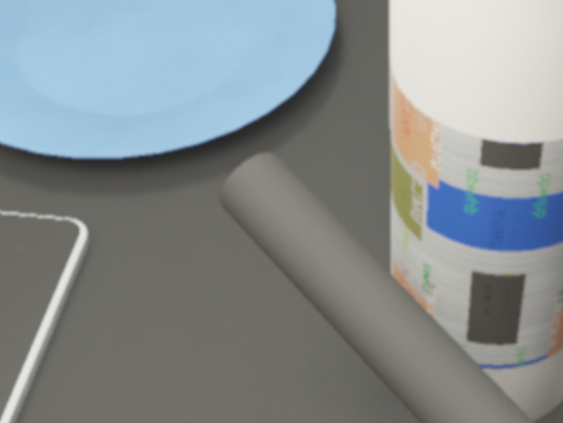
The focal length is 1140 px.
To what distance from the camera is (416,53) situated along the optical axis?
1.059 feet

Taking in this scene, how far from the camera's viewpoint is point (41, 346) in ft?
1.540

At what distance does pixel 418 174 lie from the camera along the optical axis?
0.354 metres

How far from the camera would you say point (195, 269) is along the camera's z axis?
49.9 centimetres

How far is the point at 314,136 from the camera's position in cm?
55.3
